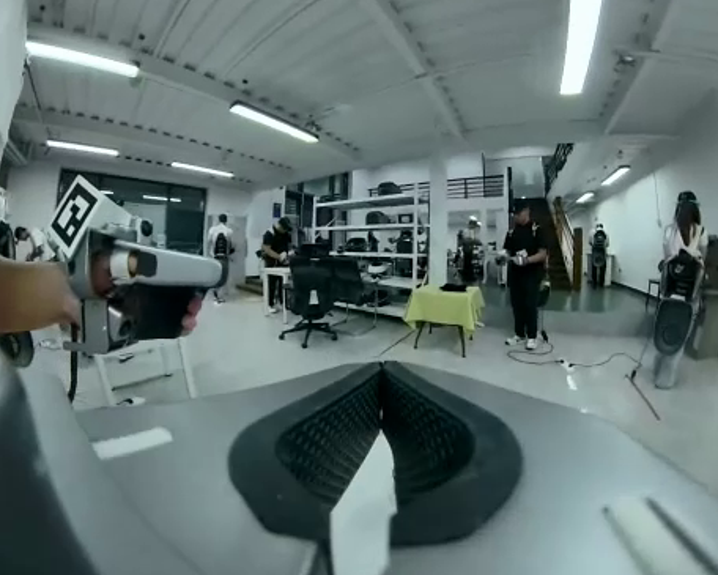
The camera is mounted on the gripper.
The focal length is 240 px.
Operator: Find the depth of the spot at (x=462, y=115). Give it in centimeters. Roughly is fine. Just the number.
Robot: 253
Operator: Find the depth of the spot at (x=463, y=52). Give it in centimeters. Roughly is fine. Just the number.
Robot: 143
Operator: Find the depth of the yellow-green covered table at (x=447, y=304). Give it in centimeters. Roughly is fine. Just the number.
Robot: 234
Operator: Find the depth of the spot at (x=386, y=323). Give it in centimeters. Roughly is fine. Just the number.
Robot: 353
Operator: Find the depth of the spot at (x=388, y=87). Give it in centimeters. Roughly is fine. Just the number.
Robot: 207
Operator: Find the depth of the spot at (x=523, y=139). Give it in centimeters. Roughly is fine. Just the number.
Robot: 249
